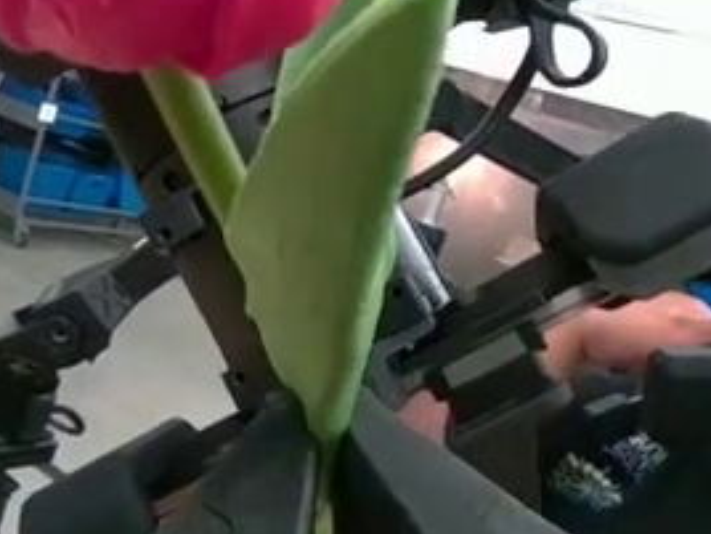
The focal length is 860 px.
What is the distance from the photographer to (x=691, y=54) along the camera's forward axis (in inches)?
160.30

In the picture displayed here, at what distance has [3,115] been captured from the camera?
13.564ft

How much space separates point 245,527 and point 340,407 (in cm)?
3.1

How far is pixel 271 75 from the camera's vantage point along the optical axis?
19.9 cm

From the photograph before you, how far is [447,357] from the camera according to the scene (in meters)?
0.211

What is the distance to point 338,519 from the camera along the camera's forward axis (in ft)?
0.299

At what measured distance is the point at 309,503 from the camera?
75 mm

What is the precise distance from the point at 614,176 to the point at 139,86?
11.1 cm

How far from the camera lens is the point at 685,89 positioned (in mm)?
4094

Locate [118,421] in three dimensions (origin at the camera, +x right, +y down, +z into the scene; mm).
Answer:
(-846, 545, 2964)

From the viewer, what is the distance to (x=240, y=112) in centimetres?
19.7

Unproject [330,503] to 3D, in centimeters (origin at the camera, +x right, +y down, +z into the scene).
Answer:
(-0.3, 2.5, 9.1)

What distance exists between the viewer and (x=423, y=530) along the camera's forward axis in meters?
0.069

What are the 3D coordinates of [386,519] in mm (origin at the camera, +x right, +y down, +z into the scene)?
(2, 22, 76)
